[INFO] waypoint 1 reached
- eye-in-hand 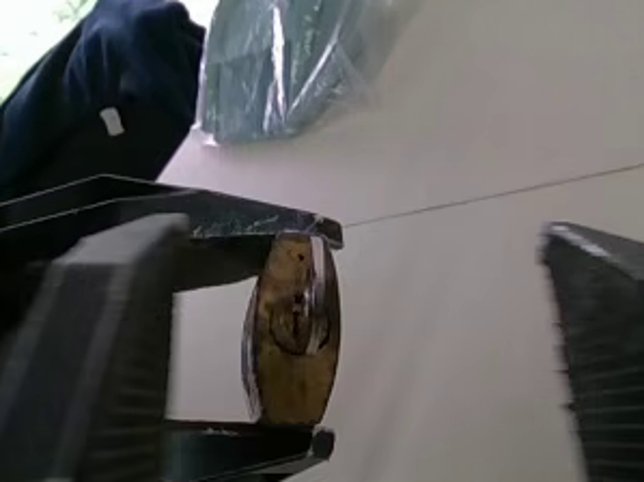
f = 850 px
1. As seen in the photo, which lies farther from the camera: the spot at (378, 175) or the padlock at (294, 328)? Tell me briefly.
The spot at (378, 175), I'd say.
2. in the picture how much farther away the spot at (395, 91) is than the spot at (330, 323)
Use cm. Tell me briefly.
by 35.8 centimeters
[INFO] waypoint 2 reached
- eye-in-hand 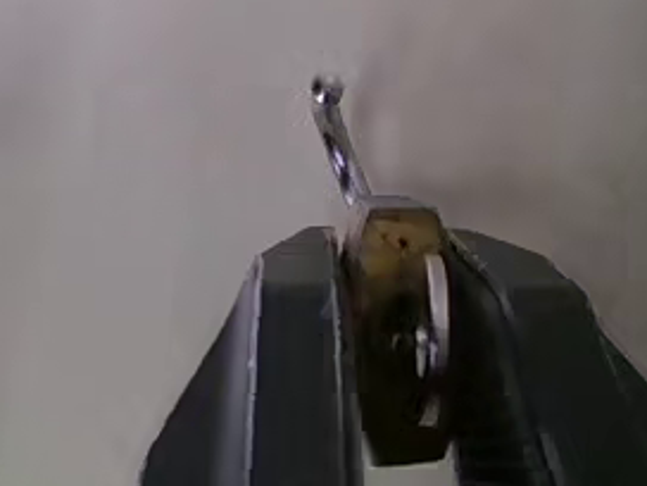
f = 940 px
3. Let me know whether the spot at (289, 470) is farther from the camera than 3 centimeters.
Yes.
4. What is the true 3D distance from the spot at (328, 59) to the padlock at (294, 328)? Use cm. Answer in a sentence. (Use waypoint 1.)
I get 44.7 centimeters.
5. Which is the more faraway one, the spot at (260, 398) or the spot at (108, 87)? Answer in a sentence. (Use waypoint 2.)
That would be the spot at (108, 87).
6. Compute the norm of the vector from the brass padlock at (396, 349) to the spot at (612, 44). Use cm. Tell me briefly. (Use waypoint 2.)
Looks like 4.1 centimeters.
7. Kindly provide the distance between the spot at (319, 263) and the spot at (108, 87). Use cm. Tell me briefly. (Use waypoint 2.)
9.4 centimeters
